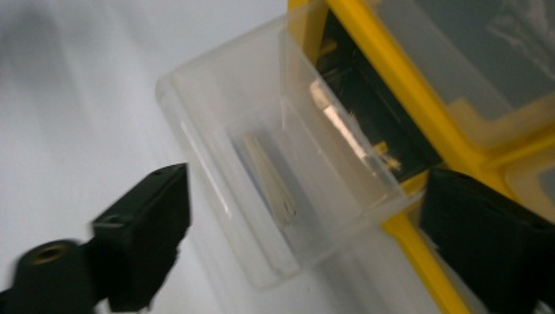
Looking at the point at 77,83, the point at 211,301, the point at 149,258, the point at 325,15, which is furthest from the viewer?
the point at 77,83

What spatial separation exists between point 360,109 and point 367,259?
11.8 centimetres

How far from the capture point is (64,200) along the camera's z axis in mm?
228

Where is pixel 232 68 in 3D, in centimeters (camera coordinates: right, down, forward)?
(-2.6, -5.2, 16.7)

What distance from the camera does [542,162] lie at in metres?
0.09

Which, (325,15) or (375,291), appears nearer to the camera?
(325,15)

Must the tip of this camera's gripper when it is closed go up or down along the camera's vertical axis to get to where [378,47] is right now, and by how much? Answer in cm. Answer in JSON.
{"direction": "up", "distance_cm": 5.8}

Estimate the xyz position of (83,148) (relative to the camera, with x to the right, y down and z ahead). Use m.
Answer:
(-0.166, -0.007, 0.242)

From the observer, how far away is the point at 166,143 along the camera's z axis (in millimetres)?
244

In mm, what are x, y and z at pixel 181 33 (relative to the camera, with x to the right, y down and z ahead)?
(-94, -122, 280)

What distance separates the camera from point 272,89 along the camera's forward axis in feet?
0.69

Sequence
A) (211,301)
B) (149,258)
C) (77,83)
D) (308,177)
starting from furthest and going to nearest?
1. (77,83)
2. (308,177)
3. (211,301)
4. (149,258)

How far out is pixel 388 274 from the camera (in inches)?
8.40

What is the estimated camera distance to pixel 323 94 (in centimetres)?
15.6

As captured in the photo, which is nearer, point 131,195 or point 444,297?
point 131,195

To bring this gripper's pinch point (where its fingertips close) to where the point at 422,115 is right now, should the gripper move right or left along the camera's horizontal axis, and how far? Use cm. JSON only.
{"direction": "right", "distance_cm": 5.5}

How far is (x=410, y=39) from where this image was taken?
0.12 meters

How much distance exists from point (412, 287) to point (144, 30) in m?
0.33

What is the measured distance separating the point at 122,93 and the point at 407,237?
266mm

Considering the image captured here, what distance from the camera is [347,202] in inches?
9.04

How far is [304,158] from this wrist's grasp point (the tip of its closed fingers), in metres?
0.13

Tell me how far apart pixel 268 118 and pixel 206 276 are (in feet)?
0.45

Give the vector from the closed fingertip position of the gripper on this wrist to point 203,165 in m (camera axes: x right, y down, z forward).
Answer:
(-0.043, -0.002, 0.021)

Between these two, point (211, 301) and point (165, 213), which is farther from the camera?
point (211, 301)

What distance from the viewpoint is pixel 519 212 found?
0.06 m

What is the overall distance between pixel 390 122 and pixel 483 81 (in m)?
0.12

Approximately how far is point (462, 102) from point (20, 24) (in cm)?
38.4
